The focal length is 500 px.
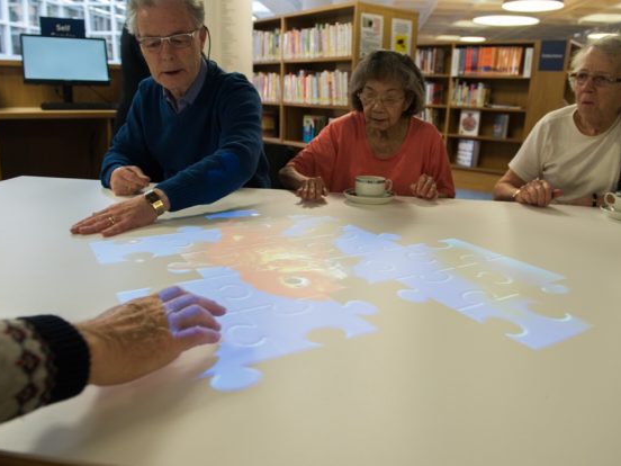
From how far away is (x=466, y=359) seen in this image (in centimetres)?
73

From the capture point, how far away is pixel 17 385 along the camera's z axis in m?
0.53

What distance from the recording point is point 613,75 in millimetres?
1885

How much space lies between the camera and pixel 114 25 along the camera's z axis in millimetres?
5472

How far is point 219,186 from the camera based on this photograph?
1547 mm

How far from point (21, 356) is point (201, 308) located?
27cm

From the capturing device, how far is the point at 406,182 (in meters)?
2.14

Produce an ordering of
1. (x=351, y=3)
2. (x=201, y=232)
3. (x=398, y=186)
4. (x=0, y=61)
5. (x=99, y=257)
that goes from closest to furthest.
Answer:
1. (x=99, y=257)
2. (x=201, y=232)
3. (x=398, y=186)
4. (x=0, y=61)
5. (x=351, y=3)

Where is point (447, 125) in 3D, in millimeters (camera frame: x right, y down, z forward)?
(1890, -1485, 6881)

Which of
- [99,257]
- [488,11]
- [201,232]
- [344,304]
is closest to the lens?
[344,304]

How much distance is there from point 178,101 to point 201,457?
159 cm

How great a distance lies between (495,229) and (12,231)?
50.7 inches

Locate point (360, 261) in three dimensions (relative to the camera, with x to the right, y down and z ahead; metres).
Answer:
(0.11, 0.06, 1.12)

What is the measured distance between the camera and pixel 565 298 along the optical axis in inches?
37.8

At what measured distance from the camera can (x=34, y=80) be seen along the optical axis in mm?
3671

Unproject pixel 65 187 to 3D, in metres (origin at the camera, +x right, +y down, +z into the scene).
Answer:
(-0.86, -0.16, 1.78)

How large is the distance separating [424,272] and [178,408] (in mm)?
622

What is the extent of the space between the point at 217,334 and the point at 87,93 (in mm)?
3886

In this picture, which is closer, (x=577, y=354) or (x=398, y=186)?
(x=577, y=354)

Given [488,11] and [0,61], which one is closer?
[0,61]

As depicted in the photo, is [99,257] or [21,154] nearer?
[99,257]

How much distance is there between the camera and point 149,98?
1.97 metres

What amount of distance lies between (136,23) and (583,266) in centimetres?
150
